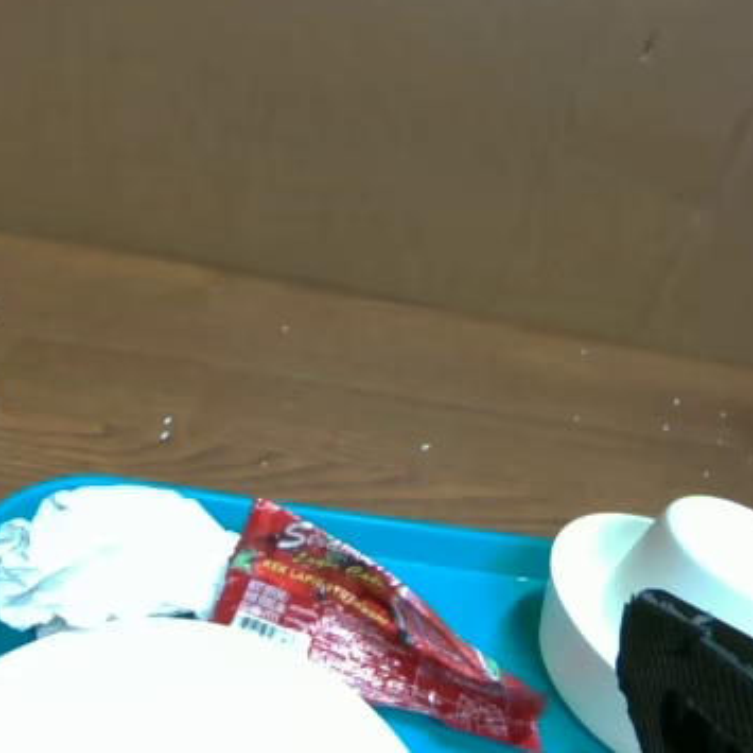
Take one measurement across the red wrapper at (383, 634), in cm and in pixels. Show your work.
Physical size ≈ 13.3 cm
Edges: (234, 557), (539, 715)
Size in the image = sqrt((539 - 234)^2 + (715 - 557)^2) = 343 px
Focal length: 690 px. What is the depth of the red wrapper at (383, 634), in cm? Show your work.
Distance from the camera = focal length * physical size / size in the image = 690 * 13.3 / 343 = 26.8 cm
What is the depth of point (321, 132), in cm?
55.4
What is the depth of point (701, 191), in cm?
56.9
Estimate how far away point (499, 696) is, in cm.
26.5
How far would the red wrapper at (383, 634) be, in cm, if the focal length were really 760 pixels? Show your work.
Distance from the camera = focal length * physical size / size in the image = 760 * 13.3 / 343 = 29.5 cm
